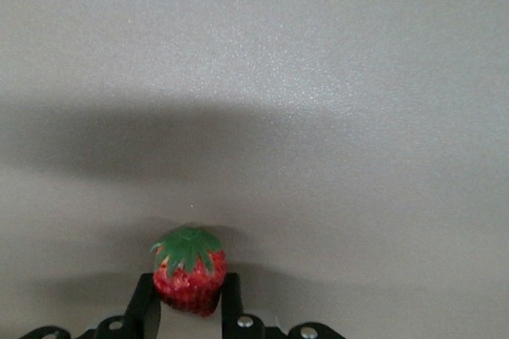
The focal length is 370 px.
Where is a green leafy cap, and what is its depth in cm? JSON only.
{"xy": [183, 245], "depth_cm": 14.3}
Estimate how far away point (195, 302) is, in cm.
14.0
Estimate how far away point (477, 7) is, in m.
0.137
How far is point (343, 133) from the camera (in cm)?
14.4
